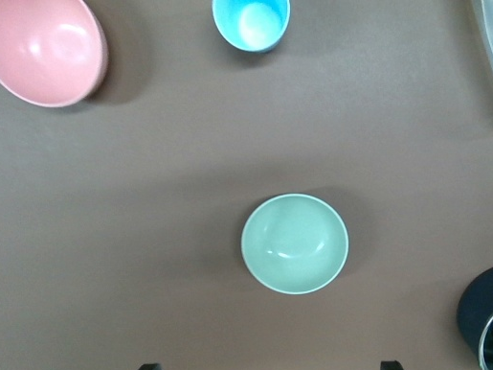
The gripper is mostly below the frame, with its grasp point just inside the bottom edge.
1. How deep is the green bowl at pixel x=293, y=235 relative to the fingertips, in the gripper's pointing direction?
~0.355 m
